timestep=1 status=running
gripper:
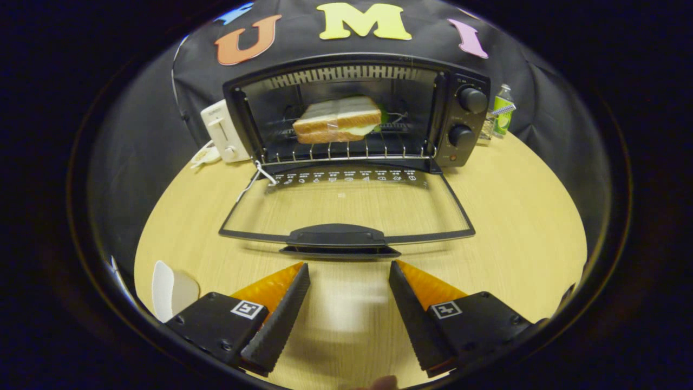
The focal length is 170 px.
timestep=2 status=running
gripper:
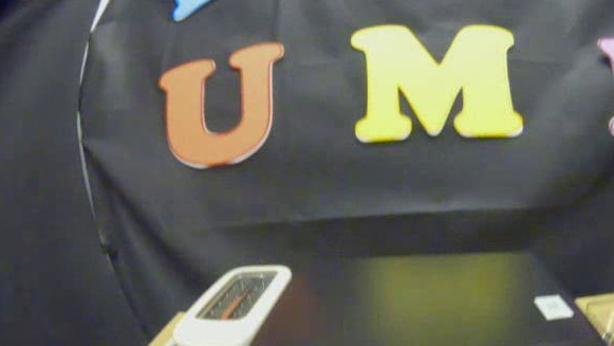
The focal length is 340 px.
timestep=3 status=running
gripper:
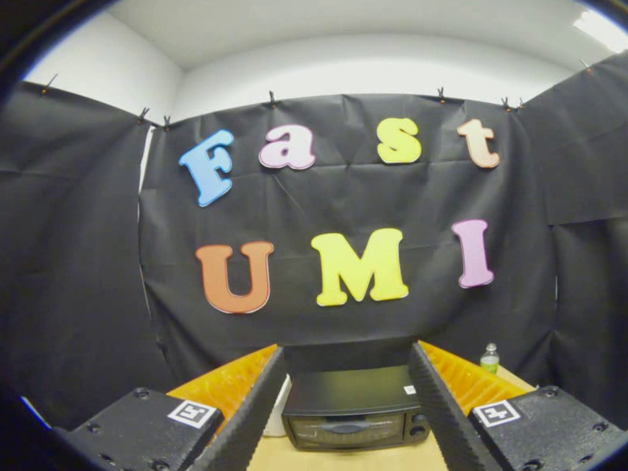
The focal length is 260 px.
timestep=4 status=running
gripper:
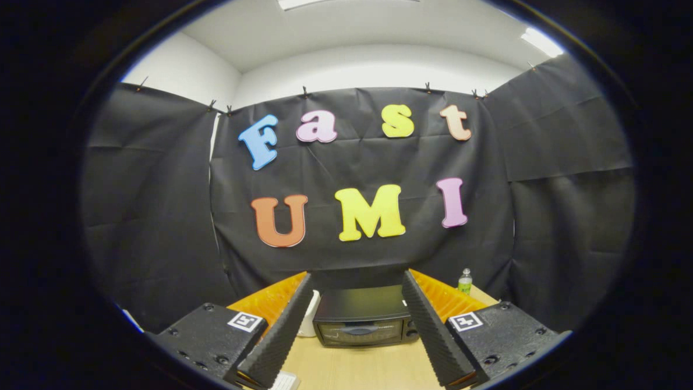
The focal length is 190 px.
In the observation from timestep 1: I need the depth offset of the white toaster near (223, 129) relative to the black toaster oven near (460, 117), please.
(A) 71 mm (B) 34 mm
(A) 71 mm
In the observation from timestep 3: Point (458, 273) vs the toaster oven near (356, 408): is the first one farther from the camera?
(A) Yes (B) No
(A) Yes
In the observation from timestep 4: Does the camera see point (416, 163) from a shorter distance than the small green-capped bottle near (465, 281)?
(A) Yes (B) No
(B) No
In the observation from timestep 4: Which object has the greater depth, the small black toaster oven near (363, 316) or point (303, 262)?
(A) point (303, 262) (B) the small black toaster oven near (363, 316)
(A) point (303, 262)
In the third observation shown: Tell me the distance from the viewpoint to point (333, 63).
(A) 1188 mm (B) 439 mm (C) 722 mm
(A) 1188 mm
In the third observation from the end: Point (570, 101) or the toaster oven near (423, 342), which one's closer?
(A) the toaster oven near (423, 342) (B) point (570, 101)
(A) the toaster oven near (423, 342)
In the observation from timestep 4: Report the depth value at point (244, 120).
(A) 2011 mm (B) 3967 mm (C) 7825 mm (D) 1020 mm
(D) 1020 mm
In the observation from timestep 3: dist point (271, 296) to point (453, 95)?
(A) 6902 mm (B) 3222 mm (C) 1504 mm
(C) 1504 mm
